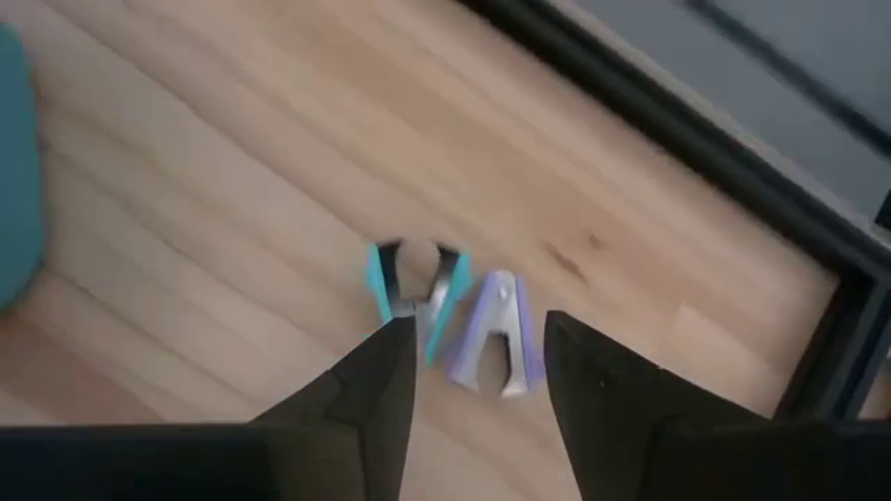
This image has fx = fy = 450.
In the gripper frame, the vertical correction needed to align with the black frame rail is 7.3 centimetres down.
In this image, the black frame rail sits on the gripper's right.
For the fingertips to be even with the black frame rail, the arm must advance 9.3 centimetres.
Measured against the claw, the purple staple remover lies right.
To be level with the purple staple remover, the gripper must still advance 9.1 centimetres.
